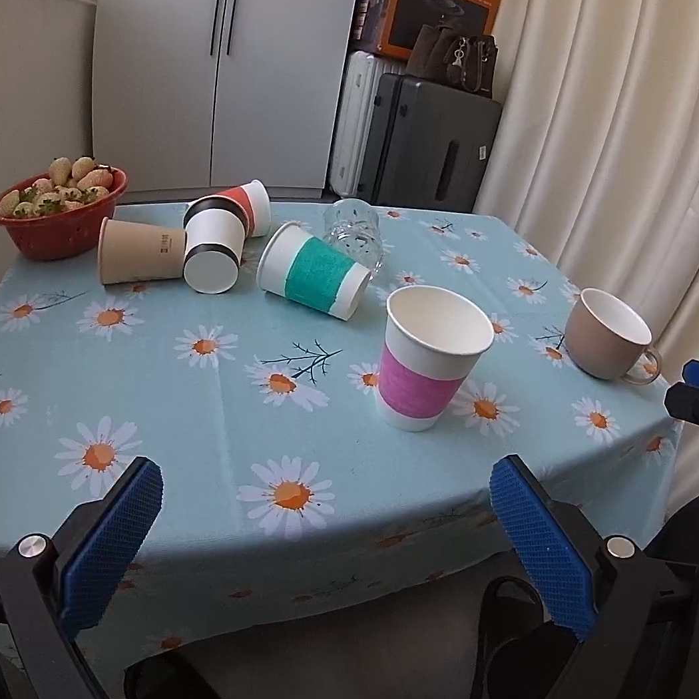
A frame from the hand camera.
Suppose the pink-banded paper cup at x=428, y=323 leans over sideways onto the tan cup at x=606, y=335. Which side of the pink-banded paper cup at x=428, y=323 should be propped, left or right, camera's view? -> Right
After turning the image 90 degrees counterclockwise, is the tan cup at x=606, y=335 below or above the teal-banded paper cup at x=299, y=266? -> Above
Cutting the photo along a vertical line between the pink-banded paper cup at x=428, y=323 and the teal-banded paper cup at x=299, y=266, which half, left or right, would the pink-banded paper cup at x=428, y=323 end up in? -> Right
